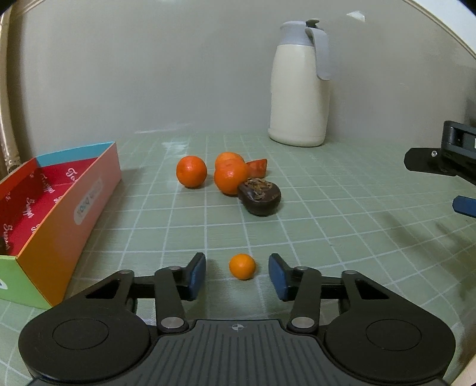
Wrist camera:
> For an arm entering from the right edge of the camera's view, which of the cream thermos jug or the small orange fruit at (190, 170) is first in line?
the cream thermos jug
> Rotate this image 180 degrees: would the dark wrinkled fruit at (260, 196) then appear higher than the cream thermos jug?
yes
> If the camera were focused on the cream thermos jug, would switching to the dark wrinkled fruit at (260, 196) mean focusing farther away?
no
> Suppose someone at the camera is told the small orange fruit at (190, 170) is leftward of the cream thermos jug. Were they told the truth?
yes
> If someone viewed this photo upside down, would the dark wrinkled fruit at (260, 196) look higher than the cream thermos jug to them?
yes
